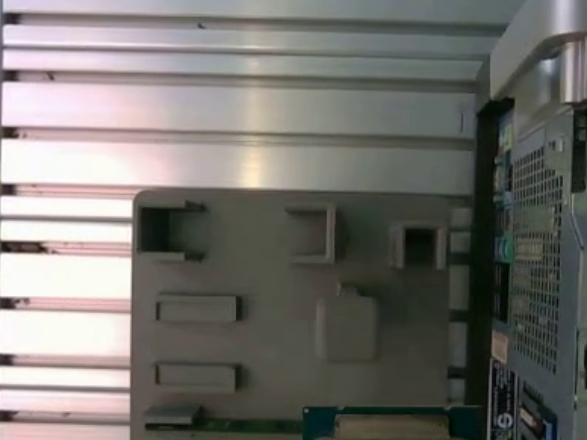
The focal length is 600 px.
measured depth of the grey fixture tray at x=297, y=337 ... 16.0 inches
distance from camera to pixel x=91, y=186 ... 17.1 inches
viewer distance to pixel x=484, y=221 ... 15.2 inches
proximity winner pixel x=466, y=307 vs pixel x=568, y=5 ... pixel x=568, y=5
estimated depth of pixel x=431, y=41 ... 16.3 inches
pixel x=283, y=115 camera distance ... 16.6 inches
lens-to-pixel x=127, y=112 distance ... 17.0 inches
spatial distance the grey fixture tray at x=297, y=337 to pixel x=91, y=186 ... 7.0 inches
